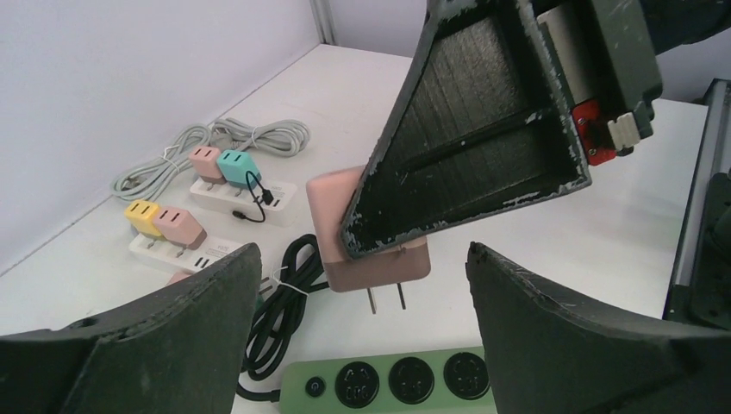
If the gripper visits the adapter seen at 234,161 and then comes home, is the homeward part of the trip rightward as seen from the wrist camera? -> yes
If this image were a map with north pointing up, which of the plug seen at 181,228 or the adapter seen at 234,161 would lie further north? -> the adapter
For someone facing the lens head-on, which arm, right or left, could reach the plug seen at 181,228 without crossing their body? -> right
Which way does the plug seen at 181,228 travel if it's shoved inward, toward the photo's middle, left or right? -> right
